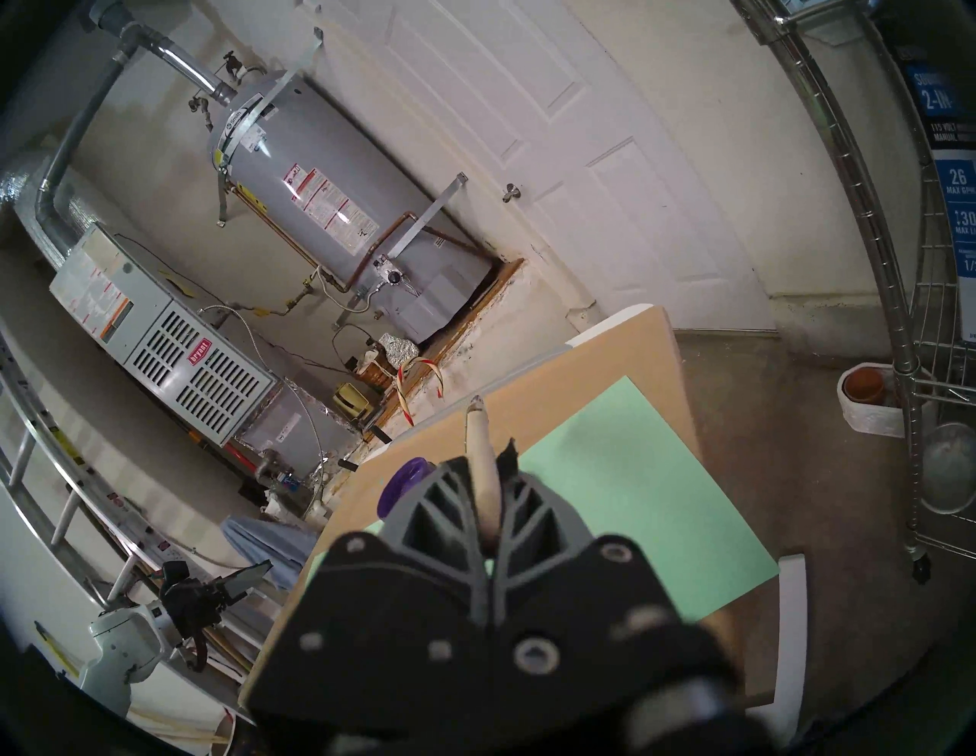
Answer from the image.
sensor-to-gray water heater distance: 1515 millimeters.
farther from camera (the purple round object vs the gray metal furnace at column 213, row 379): The gray metal furnace.
